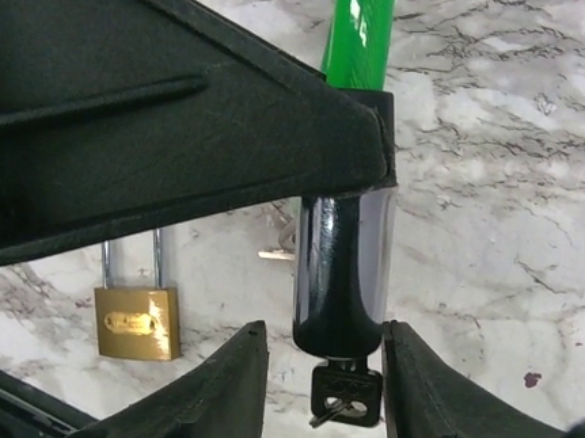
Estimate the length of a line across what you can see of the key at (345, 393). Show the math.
Actual span ≈ 1.8 cm
Edges: (311, 393), (382, 393)
Span in the image = 382 − 311 = 71 px
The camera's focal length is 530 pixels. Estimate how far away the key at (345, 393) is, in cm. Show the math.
Distance from the camera = focal length × actual span / span in the image = 530 × 1.8 / 71 = 13.4 cm
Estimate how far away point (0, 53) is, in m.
0.094
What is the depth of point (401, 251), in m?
0.294
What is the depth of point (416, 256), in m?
0.292
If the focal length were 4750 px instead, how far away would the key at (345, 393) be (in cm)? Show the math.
Distance from the camera = focal length × actual span / span in the image = 4750 × 1.8 / 71 = 120.4 cm
